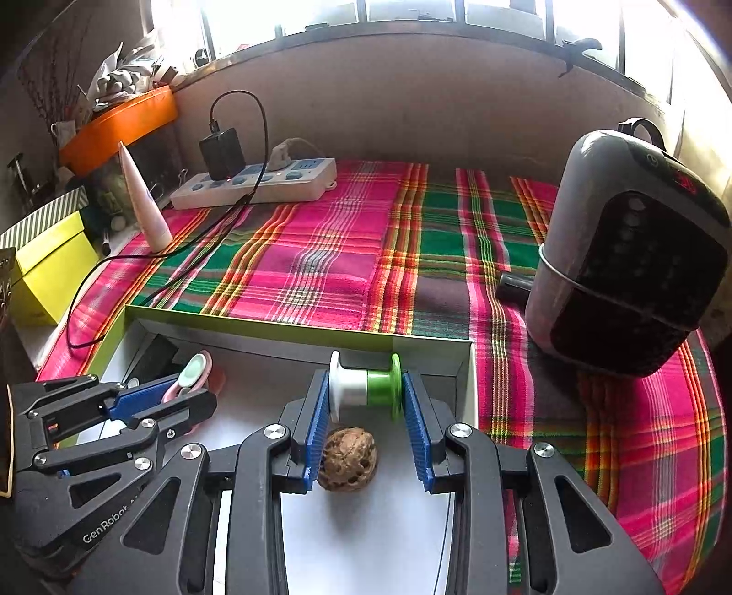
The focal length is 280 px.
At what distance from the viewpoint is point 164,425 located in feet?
0.324

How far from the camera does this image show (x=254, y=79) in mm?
321

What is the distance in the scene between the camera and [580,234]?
9.0 centimetres

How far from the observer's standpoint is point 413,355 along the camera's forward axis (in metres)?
0.132

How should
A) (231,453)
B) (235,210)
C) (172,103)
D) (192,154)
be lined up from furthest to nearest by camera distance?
1. (192,154)
2. (172,103)
3. (235,210)
4. (231,453)

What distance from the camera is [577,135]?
0.885ft

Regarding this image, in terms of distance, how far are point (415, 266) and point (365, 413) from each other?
0.382ft

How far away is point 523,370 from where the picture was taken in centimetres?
14.3

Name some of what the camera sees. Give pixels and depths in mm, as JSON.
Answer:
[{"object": "clip", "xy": [195, 371], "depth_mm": 134}, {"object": "spool", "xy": [366, 387], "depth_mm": 118}]

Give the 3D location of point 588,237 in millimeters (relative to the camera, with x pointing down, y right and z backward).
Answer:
(-29, 93, -87)

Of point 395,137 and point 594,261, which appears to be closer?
point 594,261

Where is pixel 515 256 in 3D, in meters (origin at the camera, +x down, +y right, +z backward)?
(-0.042, 0.127, -0.209)

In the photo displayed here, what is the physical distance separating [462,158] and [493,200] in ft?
0.452

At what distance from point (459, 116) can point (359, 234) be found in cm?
26.2

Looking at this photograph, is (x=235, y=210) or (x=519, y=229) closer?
(x=519, y=229)

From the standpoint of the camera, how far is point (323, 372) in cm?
11.3

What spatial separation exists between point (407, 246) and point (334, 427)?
0.152 metres

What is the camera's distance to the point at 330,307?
0.612ft
